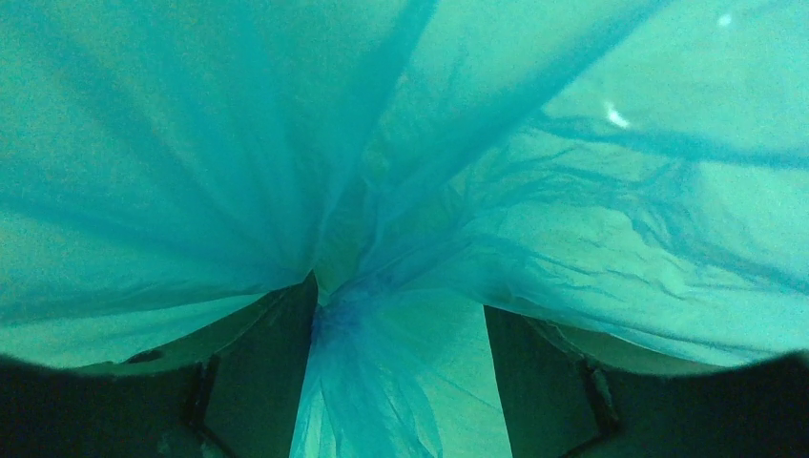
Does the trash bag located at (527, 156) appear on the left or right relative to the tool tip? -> Right
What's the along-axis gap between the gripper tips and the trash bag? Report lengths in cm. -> About 2.5 cm
